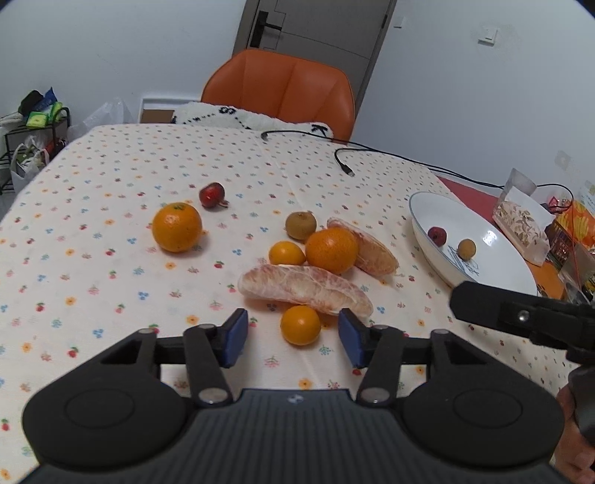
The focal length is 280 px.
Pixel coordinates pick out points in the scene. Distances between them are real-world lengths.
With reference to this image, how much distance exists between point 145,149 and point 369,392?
0.39m

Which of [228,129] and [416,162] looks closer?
[228,129]

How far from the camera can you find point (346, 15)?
122.9 centimetres

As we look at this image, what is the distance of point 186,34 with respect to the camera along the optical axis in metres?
1.11

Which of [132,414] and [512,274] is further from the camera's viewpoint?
[512,274]

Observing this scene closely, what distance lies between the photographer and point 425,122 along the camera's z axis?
1164 mm

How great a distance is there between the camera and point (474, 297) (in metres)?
0.11

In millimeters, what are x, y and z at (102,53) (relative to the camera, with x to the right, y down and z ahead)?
(-1115, -1127, 991)

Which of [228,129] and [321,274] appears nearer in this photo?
[321,274]

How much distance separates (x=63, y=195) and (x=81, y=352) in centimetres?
19.1

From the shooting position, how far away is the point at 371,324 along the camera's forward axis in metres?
0.20

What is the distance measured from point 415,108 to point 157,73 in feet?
4.76

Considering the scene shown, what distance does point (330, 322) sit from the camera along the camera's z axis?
0.19 m

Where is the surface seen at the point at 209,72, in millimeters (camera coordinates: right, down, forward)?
(-501, -1028, 1318)

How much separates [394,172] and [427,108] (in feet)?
3.15

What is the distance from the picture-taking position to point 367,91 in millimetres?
1600

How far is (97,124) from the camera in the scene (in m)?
1.07
